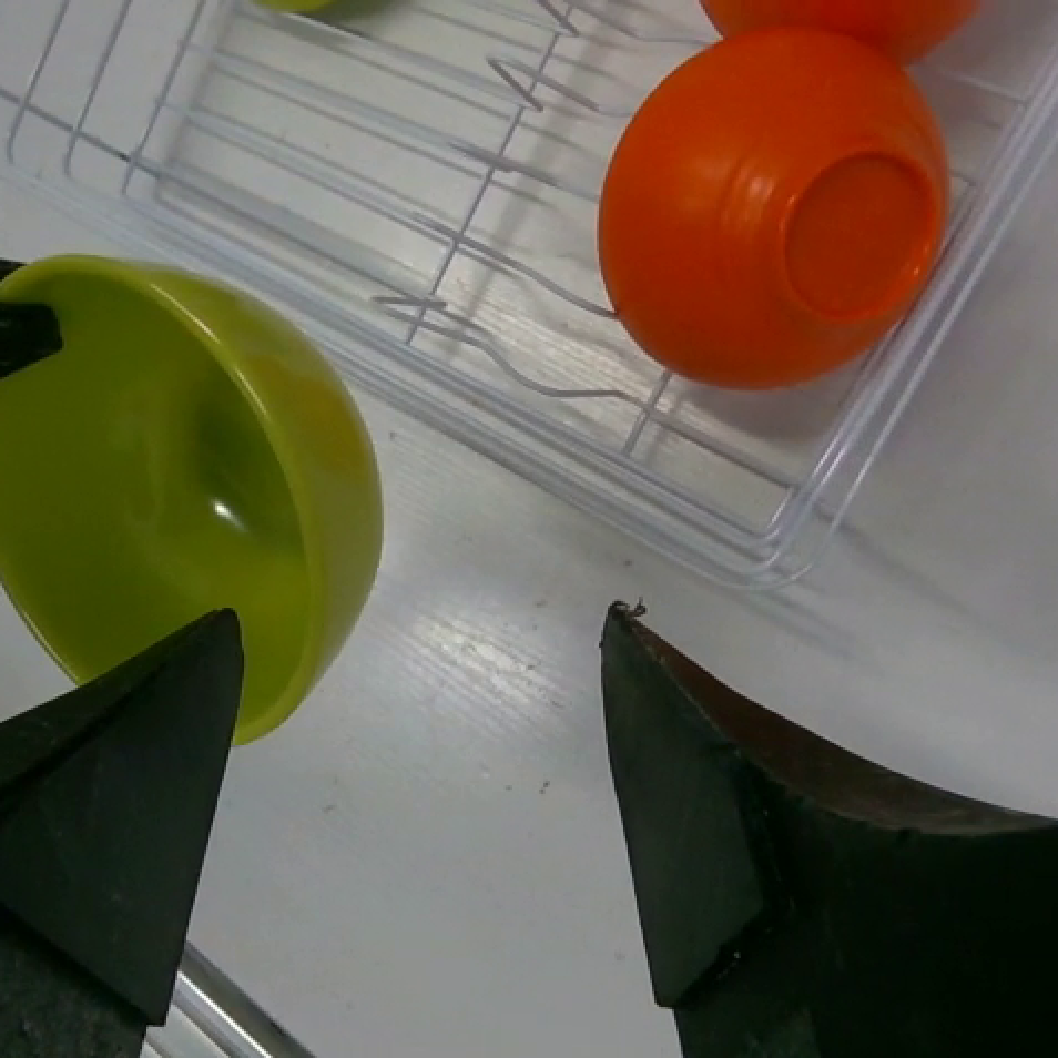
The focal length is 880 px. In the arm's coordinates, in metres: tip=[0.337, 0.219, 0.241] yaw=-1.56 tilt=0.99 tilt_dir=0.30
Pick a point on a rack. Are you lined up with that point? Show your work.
Rack: pixel (382, 165)
Where the gripper would land if lowered straight down: (664, 600)
Gap right in the picture: about -0.126 m
Gap up in the picture: about 0.203 m
Picture right, in the arm's axes = (cos(yaw), sin(yaw)) = (cos(-1.56), sin(-1.56)) = (0.011, -1.000)
Picture up, in the arm's axes = (-sin(yaw), cos(yaw)) = (1.000, 0.011)
Move = gap right * picture right + gap up * picture up = -0.126 * (0.011, -1.000) + 0.203 * (1.000, 0.011) = (0.202, 0.128) m
New position = tip + move = (0.337, 0.219) + (0.202, 0.128) = (0.539, 0.347) m
Distance to move = sqrt(0.202^2 + 0.128^2) = 0.239 m
Lined up (within 0.02 m)? 0.239 >= 0.02, so no
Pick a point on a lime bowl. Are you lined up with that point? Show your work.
Lime bowl: pixel (171, 471)
Where the gripper would land if lowered straight down: (664, 600)
Gap right in the picture: about -0.097 m
Gap up in the picture: about 0.038 m
Picture right, in the arm's axes = (cos(yaw), sin(yaw)) = (cos(-1.56), sin(-1.56)) = (0.011, -1.000)
Picture up, in the arm's axes = (-sin(yaw), cos(yaw)) = (1.000, 0.011)
Move = gap right * picture right + gap up * picture up = -0.097 * (0.011, -1.000) + 0.038 * (1.000, 0.011) = (0.037, 0.097) m
New position = tip + move = (0.337, 0.219) + (0.037, 0.097) = (0.374, 0.316) m
Distance to move = sqrt(0.037^2 + 0.097^2) = 0.104 m
Lined up (within 0.02 m)? 0.104 >= 0.02, so no
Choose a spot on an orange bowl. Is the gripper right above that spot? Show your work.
Orange bowl: pixel (772, 211)
Where the gripper would land if lowered straight down: (664, 600)
Gap right in the picture: about 0.052 m
Gap up in the picture: about 0.108 m
Picture right, in the arm's axes = (cos(yaw), sin(yaw)) = (cos(-1.56), sin(-1.56)) = (0.011, -1.000)
Picture up, in the arm's axes = (-sin(yaw), cos(yaw)) = (1.000, 0.011)
Move = gap right * picture right + gap up * picture up = 0.052 * (0.011, -1.000) + 0.108 * (1.000, 0.011) = (0.109, -0.051) m
New position = tip + move = (0.337, 0.219) + (0.109, -0.051) = (0.446, 0.168) m
Distance to move = sqrt(0.109^2 + (-0.051)^2) = 0.120 m
Lined up (within 0.02 m)? 0.120 >= 0.02, so no
